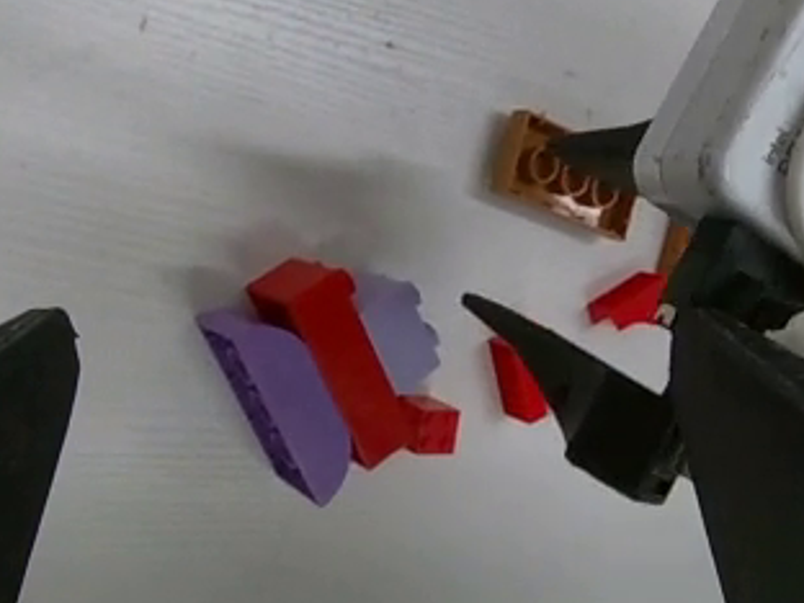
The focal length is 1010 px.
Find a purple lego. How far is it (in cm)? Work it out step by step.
Position in the image: (271, 372)
Endpoints: (239, 312), (334, 495)
Span in pixels = √((334 - 239)² + (495 - 312)²) = 206 px
Physical span ≈ 6.4 cm
Distance = focal length · physical span / span in pixels = 1010 · 6.4 / 206 = 31.4 cm
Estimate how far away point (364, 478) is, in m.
0.352
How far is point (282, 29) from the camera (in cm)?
32.0
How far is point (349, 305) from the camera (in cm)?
30.6
